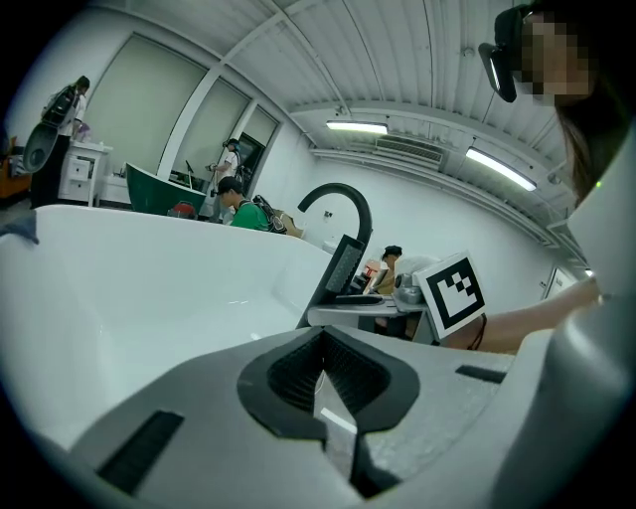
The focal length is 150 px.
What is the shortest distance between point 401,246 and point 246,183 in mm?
3819

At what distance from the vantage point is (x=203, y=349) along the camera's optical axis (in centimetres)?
51.6

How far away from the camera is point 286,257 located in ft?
3.831

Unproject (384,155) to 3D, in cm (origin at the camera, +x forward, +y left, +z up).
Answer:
(278.5, -140.0, 211.9)

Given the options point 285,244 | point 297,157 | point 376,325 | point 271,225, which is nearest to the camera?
point 376,325

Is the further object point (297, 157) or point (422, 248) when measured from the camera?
point (297, 157)

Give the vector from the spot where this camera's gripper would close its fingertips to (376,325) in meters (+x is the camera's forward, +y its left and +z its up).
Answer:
(0.038, -0.053, -0.026)

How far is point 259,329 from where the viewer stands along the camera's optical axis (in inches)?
30.58

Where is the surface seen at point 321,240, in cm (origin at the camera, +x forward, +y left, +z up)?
(402.2, -5.0, 34.5)

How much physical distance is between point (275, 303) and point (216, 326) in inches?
17.60

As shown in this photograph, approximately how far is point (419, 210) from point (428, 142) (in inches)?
55.71

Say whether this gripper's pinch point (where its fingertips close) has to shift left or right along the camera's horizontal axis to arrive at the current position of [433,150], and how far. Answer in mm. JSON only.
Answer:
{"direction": "right", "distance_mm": 2057}

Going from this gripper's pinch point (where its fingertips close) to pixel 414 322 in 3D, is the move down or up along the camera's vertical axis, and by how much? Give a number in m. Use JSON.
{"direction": "down", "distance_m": 0.022}

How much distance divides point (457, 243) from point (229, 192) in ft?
12.933

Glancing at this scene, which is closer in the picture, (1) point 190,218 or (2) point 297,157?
(1) point 190,218

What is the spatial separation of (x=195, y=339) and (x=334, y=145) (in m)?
4.748

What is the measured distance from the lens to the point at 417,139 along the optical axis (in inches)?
78.24

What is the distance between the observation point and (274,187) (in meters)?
3.517

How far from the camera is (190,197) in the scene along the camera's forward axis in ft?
5.597

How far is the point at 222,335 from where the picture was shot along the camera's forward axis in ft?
2.083

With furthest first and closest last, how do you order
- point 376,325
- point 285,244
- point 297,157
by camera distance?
point 297,157 > point 285,244 > point 376,325

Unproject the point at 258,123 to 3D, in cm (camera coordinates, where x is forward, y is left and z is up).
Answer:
(255.4, 133.1, 283.5)

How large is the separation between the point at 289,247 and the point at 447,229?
3.305 m

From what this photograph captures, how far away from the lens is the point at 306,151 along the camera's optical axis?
3740 millimetres

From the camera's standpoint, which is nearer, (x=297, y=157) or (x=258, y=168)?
(x=258, y=168)

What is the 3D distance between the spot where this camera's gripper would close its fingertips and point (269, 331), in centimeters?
83.8

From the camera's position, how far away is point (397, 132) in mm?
2205
